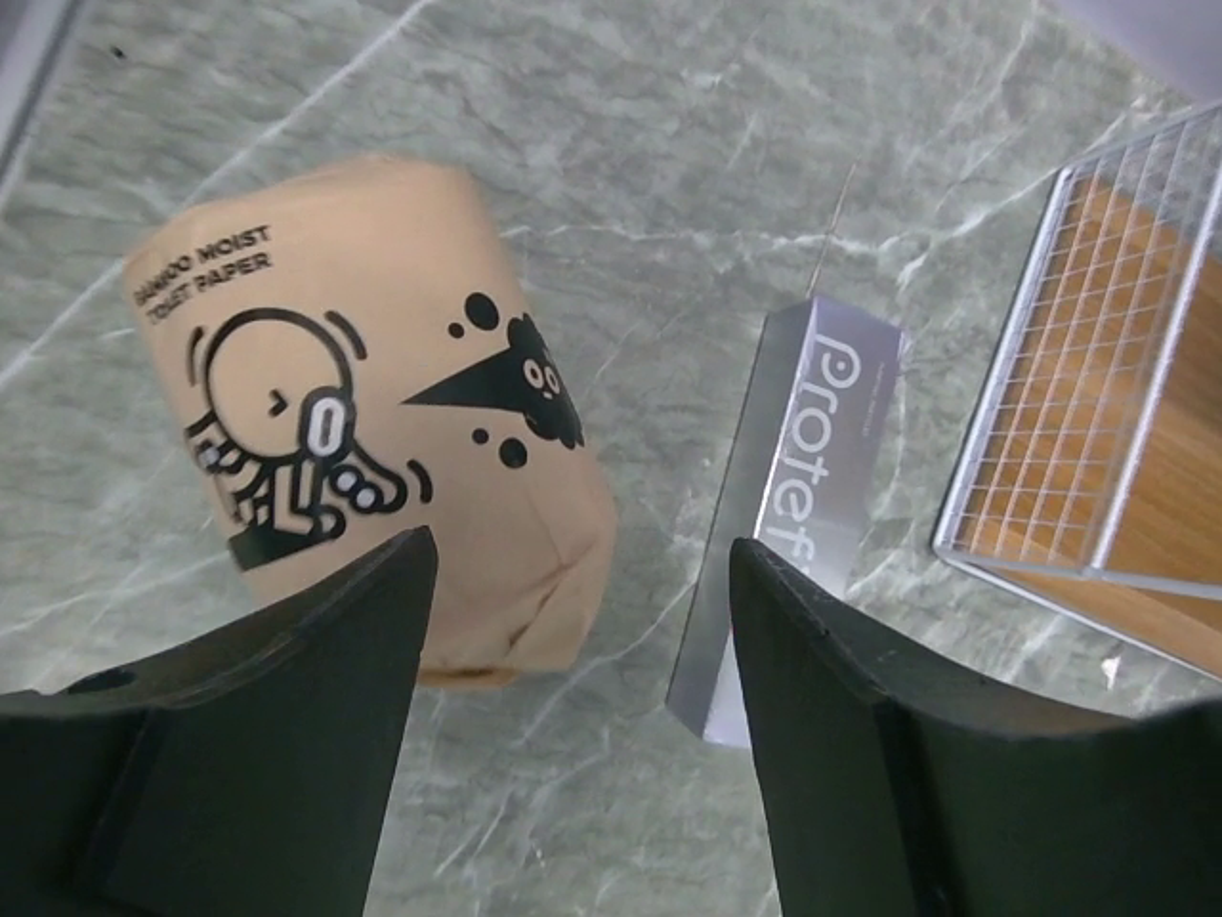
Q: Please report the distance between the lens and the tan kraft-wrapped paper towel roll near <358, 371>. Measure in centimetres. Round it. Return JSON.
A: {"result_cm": 17}
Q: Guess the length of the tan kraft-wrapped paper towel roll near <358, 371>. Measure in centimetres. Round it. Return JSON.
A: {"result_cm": 13}
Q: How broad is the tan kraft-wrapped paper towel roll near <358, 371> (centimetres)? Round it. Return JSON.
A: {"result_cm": 9}
